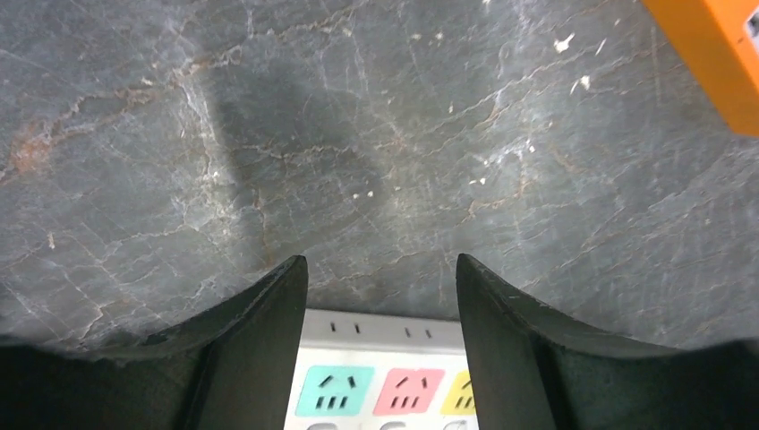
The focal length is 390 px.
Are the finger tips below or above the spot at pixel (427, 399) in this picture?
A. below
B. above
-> B. above
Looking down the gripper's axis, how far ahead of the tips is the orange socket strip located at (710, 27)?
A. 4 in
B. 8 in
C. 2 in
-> A. 4 in
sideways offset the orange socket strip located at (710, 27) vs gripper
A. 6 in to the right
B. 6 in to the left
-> A. 6 in to the right
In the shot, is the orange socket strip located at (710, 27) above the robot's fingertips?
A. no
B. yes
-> B. yes
